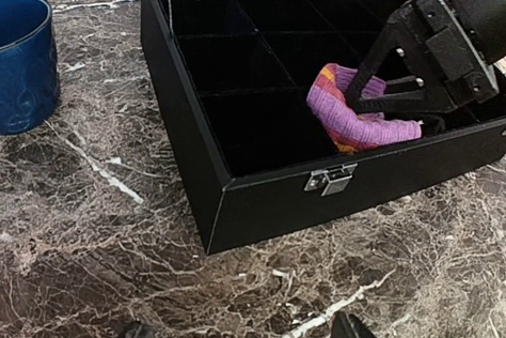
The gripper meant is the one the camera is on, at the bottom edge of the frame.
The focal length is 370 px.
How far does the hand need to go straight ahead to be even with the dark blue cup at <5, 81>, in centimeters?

The fingertips would come level with the dark blue cup at <5, 81> after a forward move of 15.4cm.

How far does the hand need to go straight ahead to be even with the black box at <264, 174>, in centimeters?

The fingertips would come level with the black box at <264, 174> after a forward move of 9.4cm.

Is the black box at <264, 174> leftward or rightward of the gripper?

Aligning the TCP with the black box at <264, 174> requires a shift to the right.

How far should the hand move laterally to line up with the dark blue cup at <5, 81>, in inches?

To line the gripper up with the dark blue cup at <5, 81>, it needs to move 6.4in left.

